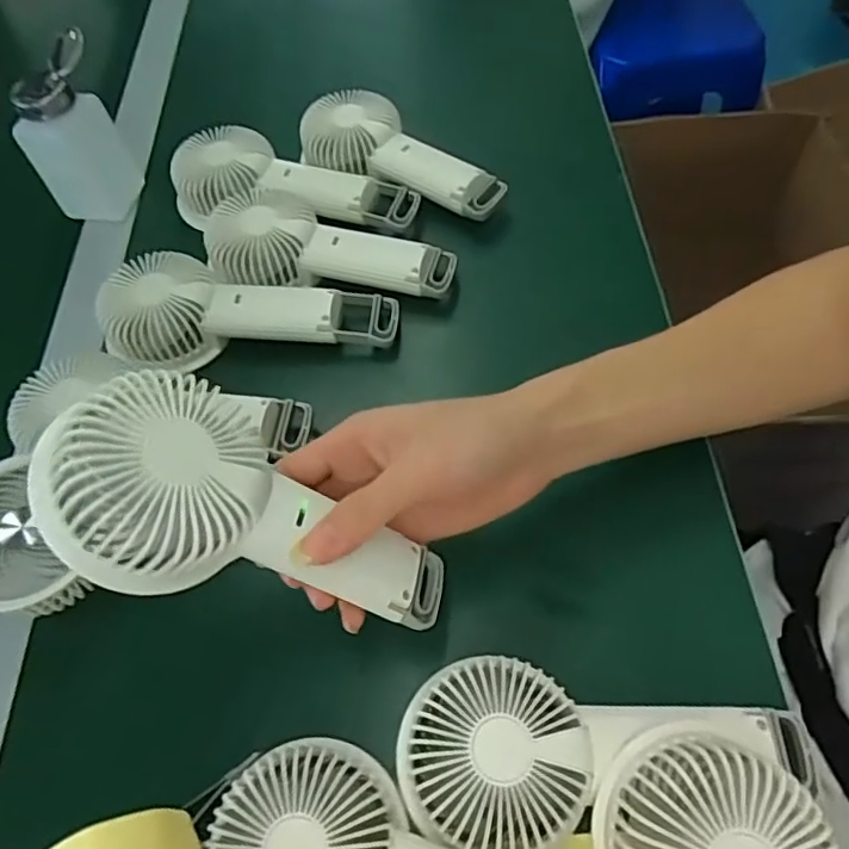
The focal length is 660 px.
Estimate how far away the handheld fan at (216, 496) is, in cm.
28.9
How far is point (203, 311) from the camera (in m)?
0.43
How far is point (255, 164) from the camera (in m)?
0.49
